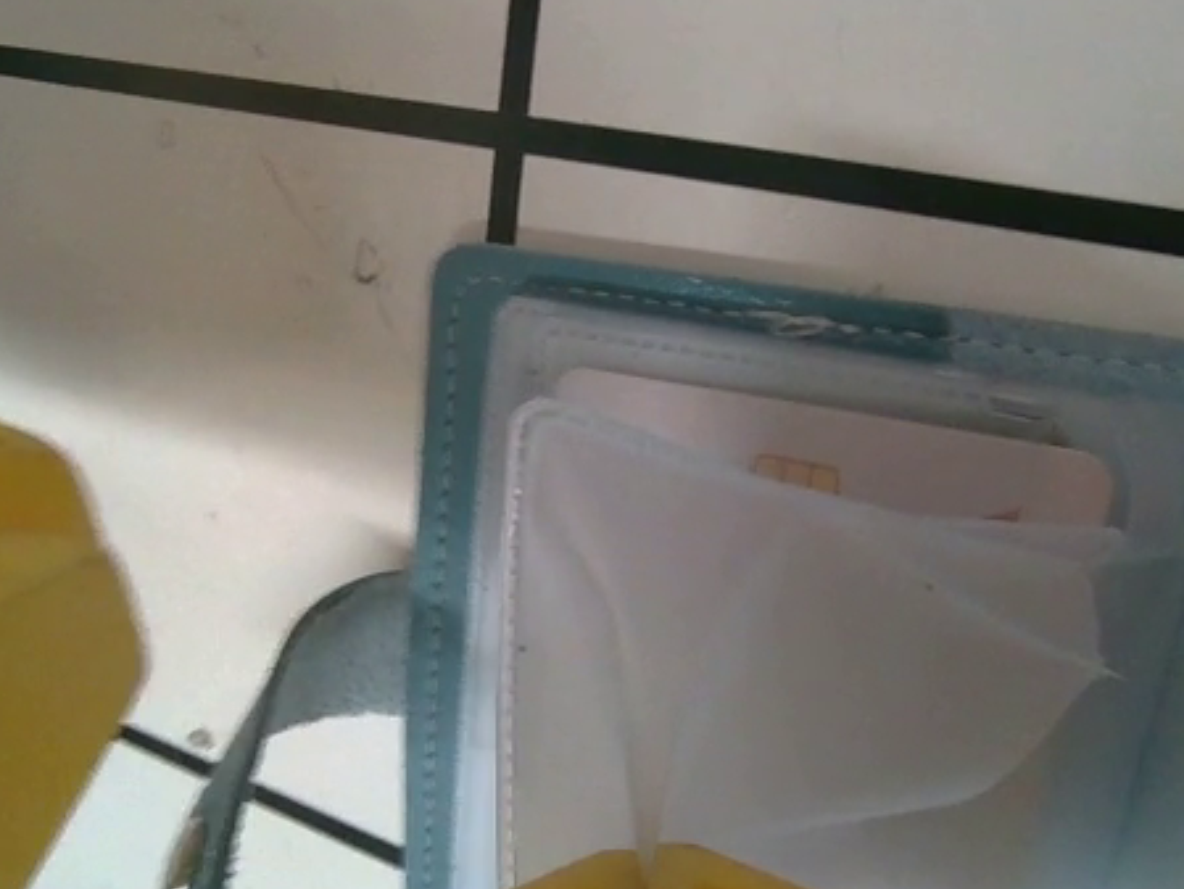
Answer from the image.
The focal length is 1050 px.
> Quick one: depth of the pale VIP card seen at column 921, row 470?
10.3 centimetres
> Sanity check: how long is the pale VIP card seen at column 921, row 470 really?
5.2 centimetres
